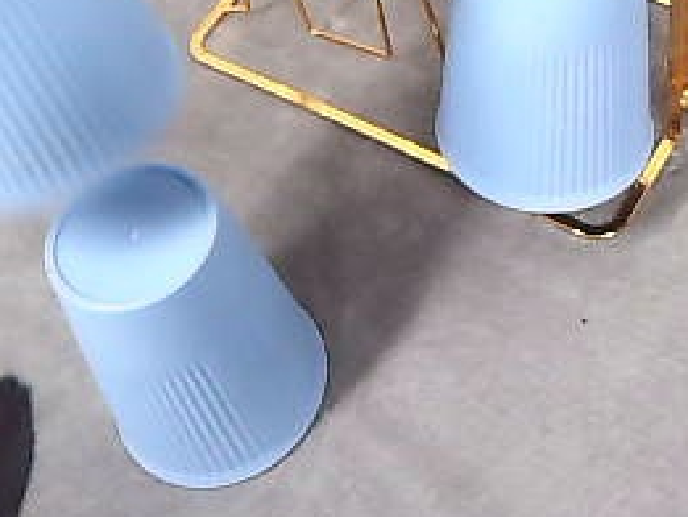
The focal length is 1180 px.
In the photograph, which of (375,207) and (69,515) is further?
(375,207)

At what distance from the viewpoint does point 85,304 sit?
0.37 m

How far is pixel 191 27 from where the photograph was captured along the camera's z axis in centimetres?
57.3

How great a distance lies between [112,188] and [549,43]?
0.482 ft

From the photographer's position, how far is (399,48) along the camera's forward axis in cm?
54.1

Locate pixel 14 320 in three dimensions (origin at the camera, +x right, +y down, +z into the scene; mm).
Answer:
(-135, 25, 503)

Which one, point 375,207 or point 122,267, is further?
point 375,207

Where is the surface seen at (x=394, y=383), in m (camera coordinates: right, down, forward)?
(0.019, 0.047, 0.454)

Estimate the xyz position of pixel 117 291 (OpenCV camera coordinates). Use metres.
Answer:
(-0.069, 0.010, 0.368)

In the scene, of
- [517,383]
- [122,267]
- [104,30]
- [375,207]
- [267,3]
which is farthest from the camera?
[267,3]

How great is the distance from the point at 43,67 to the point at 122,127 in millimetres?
28

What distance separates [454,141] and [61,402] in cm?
18.5

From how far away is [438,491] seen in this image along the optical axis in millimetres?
429

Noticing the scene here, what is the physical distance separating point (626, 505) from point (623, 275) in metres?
0.09

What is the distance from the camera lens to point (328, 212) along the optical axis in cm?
50.1

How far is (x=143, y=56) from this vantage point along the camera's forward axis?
11.90 inches

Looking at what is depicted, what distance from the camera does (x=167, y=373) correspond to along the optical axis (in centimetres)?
39.1

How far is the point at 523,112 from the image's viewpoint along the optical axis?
397mm

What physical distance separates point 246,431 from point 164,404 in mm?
36

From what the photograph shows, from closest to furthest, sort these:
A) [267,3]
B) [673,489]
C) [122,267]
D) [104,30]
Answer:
[104,30], [122,267], [673,489], [267,3]

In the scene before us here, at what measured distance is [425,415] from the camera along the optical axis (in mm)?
445

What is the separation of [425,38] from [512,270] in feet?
0.43

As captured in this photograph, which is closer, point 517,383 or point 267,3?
point 517,383
